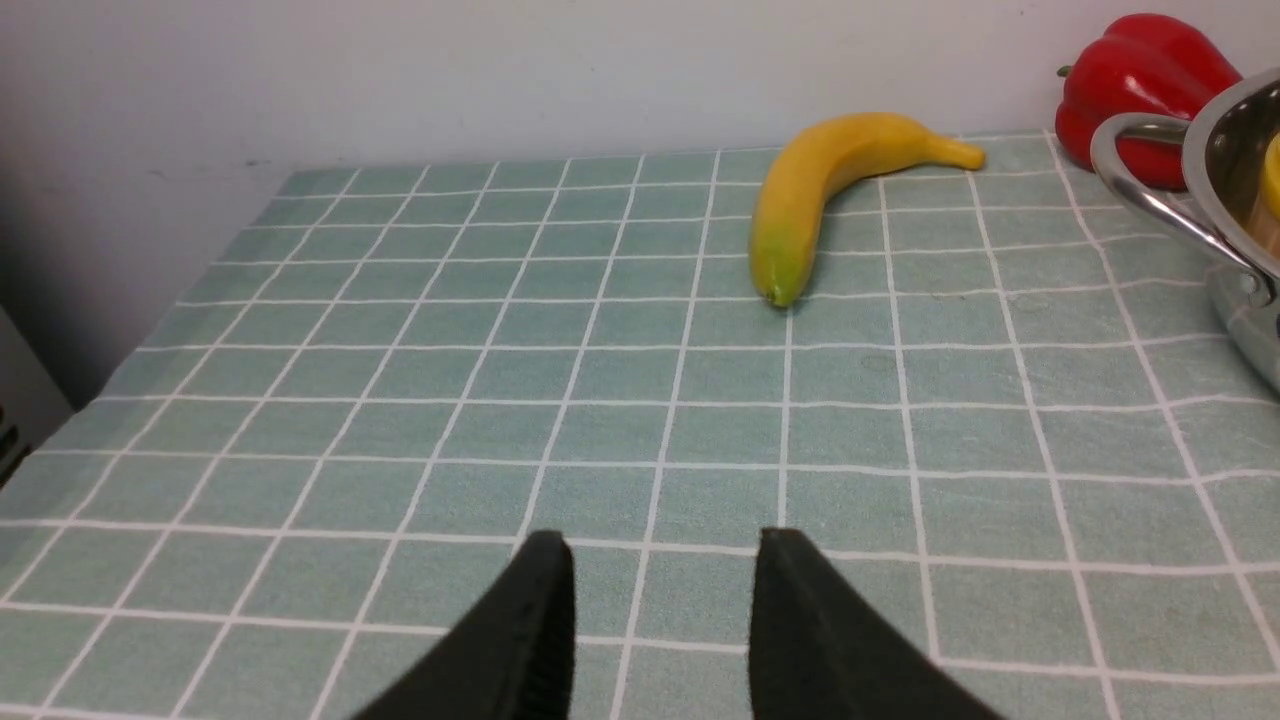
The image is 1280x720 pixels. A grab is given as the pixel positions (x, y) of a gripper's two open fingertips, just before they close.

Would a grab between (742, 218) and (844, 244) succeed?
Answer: Yes

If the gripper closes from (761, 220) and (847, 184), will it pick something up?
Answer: No

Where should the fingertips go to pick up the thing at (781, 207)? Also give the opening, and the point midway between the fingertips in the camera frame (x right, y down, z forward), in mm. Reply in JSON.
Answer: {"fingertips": [[741, 188], [866, 238]], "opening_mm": 84, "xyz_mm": [81, -82, 465]}

